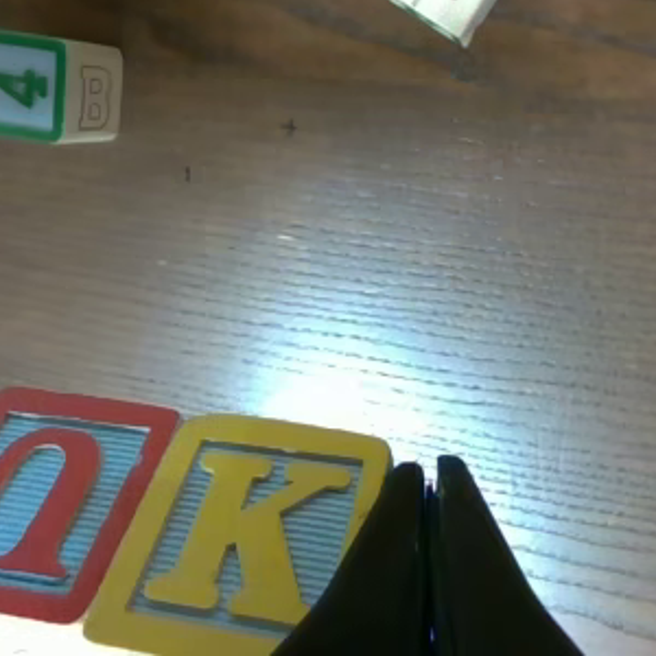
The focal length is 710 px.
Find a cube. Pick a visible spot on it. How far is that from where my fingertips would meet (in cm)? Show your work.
Where the fingertips would meet: pixel (407, 520), depth ≈ 9.5 cm
Cube: pixel (49, 79), depth ≈ 19.9 cm
Forward = object depth − fingertip depth = 19.9 − 9.5 = 10.4 cm
Right of the fingertips ≈ -10.1 cm
Down from the fingertips ≈ -8.6 cm
Straight-line distance = √(forward² + right² + down²) = √(10.4² + (-10.1)² + (-8.6)²) = 16.9 cm
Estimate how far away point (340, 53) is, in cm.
21.6
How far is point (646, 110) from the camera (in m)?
0.207
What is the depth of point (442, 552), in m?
0.068
